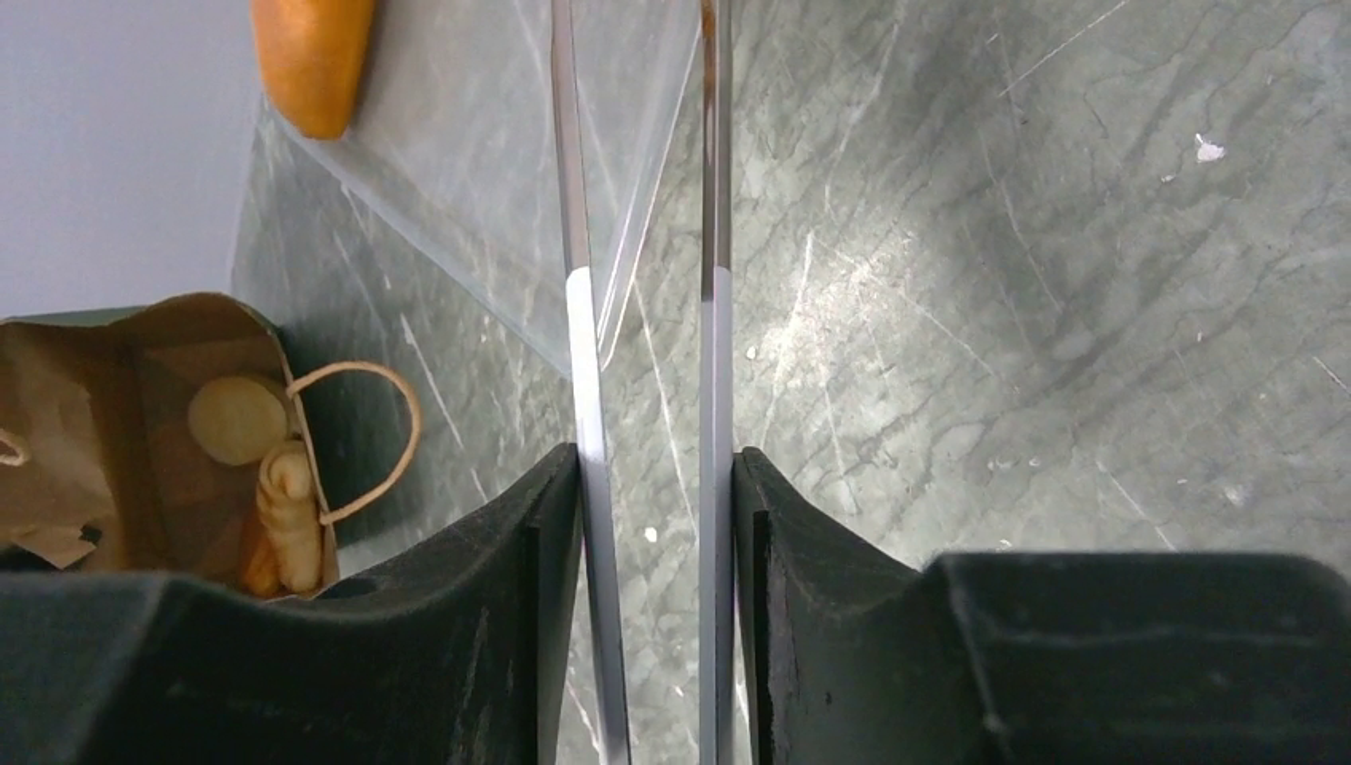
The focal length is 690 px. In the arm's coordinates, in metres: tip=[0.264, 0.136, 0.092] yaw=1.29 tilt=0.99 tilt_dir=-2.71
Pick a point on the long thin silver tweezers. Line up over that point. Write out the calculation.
Long thin silver tweezers: pixel (598, 509)
Where the gripper would land: (870, 405)
Gap right in the image ~ 0.003 m
Gap up in the image ~ -0.003 m
Image right, in the arm's axes = (cos(yaw), sin(yaw)) = (cos(1.29), sin(1.29)) = (0.277, 0.961)
Image up, in the arm's axes = (-sin(yaw), cos(yaw)) = (-0.961, 0.277)
Move = gap right * image right + gap up * image up = 0.003 * (0.277, 0.961) + (-0.003) * (-0.961, 0.277) = (0.004, 0.002) m
New position = tip + move = (0.264, 0.136) + (0.004, 0.002) = (0.268, 0.138) m
Length of the move = sqrt(0.004**2 + 0.002**2) = 0.004 m
Lined up already (within 0.02 m)? 0.004 < 0.02, so yes
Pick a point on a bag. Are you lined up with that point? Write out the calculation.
Bag: pixel (120, 501)
Where the gripper would land: (870, 405)
Gap right in the image ~ -0.422 m
Gap up in the image ~ -0.102 m
Image right, in the arm's axes = (cos(yaw), sin(yaw)) = (cos(1.29), sin(1.29)) = (0.277, 0.961)
Image up, in the arm's axes = (-sin(yaw), cos(yaw)) = (-0.961, 0.277)
Move = gap right * image right + gap up * image up = -0.422 * (0.277, 0.961) + (-0.102) * (-0.961, 0.277) = (-0.019, -0.434) m
New position = tip + move = (0.264, 0.136) + (-0.019, -0.434) = (0.245, -0.298) m
Length of the move = sqrt((-0.019)**2 + (-0.434)**2) = 0.434 m
Lined up (within 0.02 m)? 0.434 >= 0.02, so no
